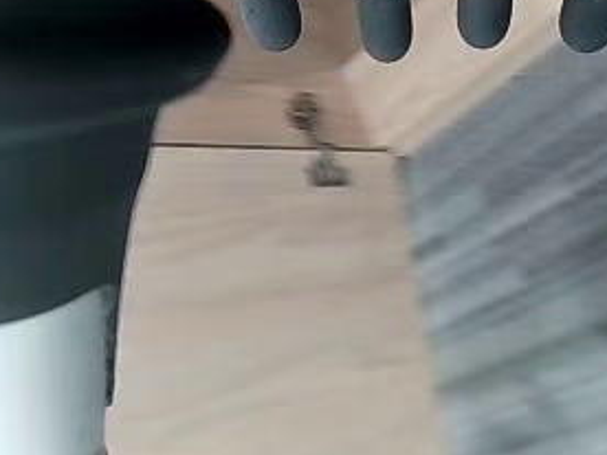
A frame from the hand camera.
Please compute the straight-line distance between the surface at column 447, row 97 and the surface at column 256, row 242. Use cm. It's about 26.9 cm.
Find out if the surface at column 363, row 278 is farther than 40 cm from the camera yes
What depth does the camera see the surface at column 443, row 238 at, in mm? 813 mm from the camera.
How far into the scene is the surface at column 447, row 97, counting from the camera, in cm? 74.6 cm or so.
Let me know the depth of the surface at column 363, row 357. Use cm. 75.4 cm or so.
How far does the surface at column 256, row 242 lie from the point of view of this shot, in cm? Looks like 66.6 cm.
